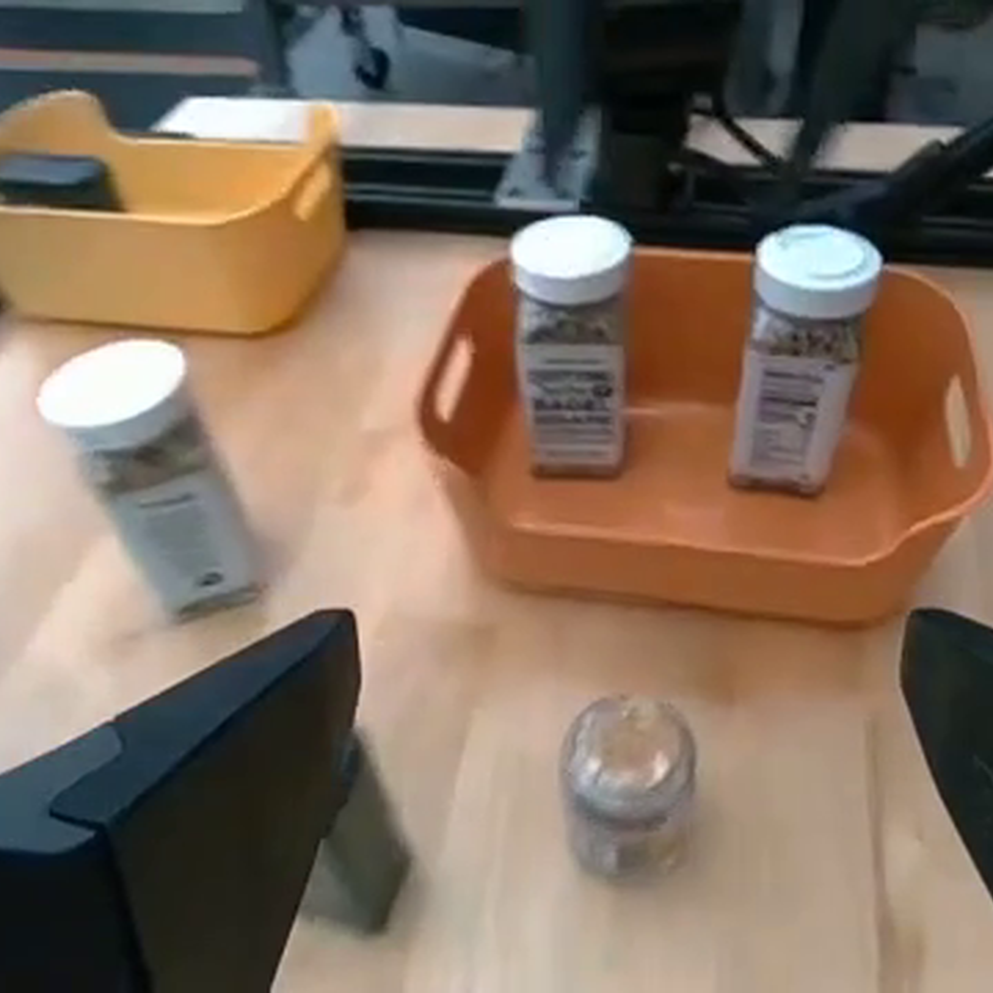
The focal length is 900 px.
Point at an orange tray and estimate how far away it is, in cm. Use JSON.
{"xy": [635, 511], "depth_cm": 38.8}
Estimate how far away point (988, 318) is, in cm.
47.1
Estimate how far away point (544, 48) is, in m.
0.205
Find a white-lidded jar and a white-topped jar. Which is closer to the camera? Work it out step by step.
White-lidded jar: at (114, 398), depth ≈ 29.5 cm
White-topped jar: at (569, 249), depth ≈ 33.6 cm
Comparison: 29.5 < 33.6
Closer to the camera: white-lidded jar
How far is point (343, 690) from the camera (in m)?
0.099
